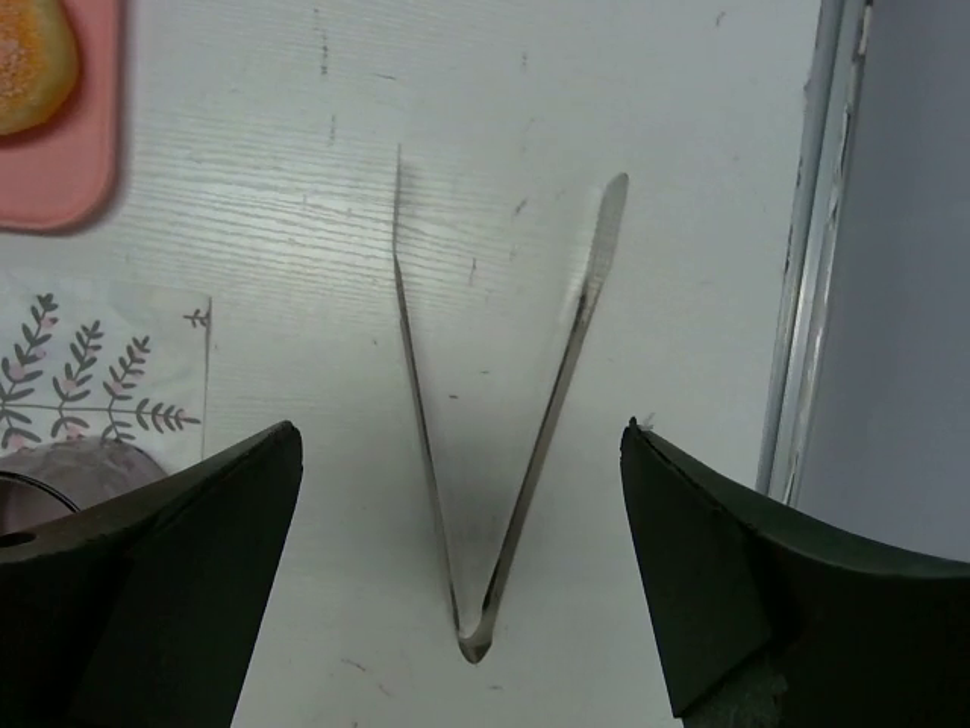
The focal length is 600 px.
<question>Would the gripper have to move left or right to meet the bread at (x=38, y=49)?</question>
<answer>Left</answer>
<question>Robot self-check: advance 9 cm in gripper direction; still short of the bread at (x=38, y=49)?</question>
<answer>Yes</answer>
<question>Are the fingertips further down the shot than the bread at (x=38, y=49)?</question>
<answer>Yes</answer>
